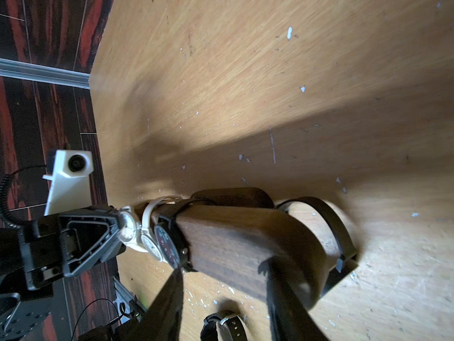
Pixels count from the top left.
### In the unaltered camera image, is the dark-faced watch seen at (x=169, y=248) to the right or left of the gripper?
Left.

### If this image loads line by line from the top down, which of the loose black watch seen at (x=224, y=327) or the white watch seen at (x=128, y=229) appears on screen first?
The white watch.

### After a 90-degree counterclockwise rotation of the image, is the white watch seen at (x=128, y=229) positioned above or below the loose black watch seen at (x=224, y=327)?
Below.

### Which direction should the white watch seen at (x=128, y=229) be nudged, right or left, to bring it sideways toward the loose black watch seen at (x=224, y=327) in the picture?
Right.

